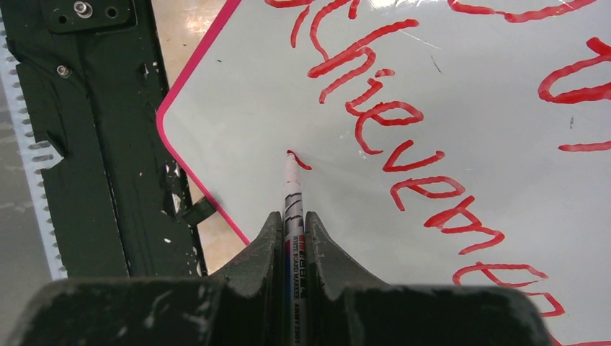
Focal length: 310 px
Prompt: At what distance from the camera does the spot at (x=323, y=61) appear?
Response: ~15.4 cm.

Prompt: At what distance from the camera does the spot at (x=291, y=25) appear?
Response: ~15.2 cm.

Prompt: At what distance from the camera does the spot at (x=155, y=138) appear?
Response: ~27.9 cm.

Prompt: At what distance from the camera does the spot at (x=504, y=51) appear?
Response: ~11.9 cm.

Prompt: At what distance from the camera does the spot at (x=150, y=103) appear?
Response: ~27.6 cm.

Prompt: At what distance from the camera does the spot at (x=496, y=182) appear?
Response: ~14.3 cm.

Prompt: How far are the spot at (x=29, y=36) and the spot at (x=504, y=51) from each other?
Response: ~34.8 cm.

